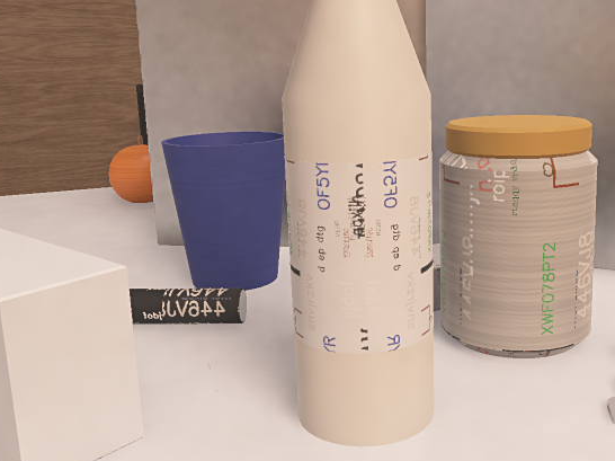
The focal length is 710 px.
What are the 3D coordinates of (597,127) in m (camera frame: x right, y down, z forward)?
(0.196, -0.069, 0.466)

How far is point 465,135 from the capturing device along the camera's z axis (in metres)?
0.346

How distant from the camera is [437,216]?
0.548 m

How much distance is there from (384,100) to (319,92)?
0.080 feet

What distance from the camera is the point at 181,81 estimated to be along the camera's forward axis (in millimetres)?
581

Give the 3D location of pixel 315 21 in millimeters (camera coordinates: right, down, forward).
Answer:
(3, -79, 266)

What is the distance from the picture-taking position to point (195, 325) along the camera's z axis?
432mm

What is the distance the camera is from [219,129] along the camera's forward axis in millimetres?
584

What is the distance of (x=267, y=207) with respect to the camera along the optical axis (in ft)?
1.574

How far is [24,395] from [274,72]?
355 millimetres

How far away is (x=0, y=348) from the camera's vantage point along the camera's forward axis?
10.35 inches

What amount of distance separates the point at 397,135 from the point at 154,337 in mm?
218

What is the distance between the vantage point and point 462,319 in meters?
0.367
